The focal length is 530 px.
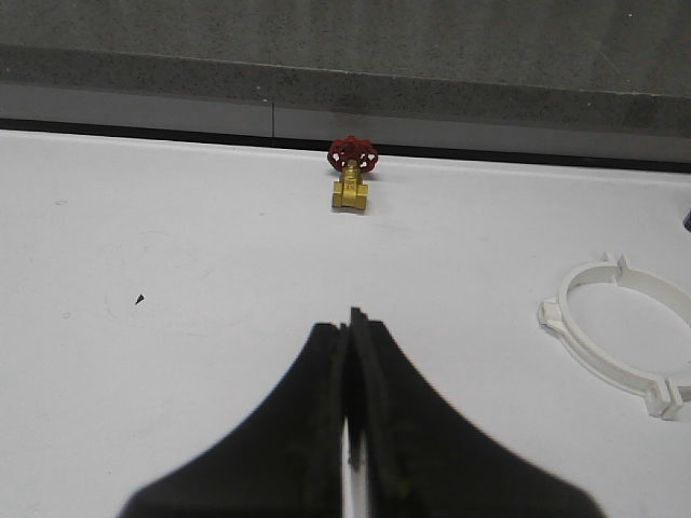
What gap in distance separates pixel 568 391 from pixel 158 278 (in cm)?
32.5

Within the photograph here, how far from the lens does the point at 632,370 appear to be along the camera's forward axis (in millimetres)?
379

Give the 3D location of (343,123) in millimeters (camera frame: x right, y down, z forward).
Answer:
(-3, -122, 580)

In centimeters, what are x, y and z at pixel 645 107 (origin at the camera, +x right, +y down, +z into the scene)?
(31.3, -13.4, 56.0)

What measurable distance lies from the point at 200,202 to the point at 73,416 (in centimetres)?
22.7

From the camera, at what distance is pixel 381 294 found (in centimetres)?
43.9

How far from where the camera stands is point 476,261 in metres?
0.479

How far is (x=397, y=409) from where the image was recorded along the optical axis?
0.082 meters

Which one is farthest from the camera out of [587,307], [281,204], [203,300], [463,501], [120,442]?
[281,204]

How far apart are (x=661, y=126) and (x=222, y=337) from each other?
0.513 m

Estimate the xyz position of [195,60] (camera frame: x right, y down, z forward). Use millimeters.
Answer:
(-148, -171, 524)

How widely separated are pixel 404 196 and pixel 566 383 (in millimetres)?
237

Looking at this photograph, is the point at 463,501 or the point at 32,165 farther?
the point at 32,165

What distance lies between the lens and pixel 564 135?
592 millimetres

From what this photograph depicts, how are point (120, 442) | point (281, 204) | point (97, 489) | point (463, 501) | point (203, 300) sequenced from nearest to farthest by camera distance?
point (463, 501) → point (97, 489) → point (120, 442) → point (203, 300) → point (281, 204)

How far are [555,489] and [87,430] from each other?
0.341 m

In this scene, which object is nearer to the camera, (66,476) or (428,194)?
(66,476)

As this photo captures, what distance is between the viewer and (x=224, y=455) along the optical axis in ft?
0.225

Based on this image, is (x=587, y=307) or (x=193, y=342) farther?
(x=587, y=307)

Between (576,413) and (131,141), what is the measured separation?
49.8 cm

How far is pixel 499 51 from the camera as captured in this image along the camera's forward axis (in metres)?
0.594

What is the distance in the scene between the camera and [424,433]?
7.5 cm

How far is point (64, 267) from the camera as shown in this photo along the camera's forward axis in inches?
17.13
